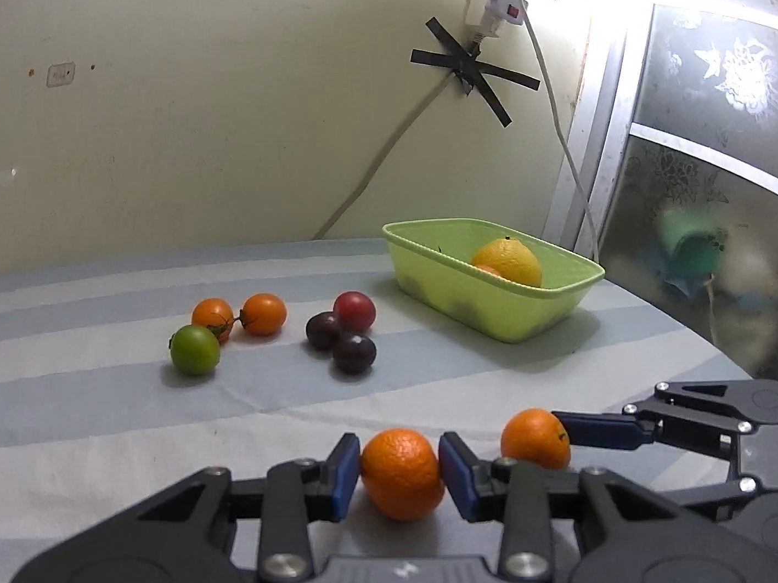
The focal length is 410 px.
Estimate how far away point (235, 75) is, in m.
0.33
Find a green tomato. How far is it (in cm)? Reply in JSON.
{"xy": [194, 350], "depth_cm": 20.4}
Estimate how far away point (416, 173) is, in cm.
51.4
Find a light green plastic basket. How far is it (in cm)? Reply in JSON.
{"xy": [506, 312], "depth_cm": 28.6}
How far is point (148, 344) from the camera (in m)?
0.23
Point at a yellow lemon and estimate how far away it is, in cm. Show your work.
Pixel: (507, 261)
Edge pixels: (481, 247), (542, 271)
Size in the image = sqrt((542 - 481)^2 + (271 - 247)^2) = 66 px
Actual size: about 5.6 cm
Depth = focal length * actual size / size in the image = 410 * 5.6 / 66 = 34.8 cm
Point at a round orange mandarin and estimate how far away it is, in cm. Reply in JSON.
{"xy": [402, 475], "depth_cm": 13.6}
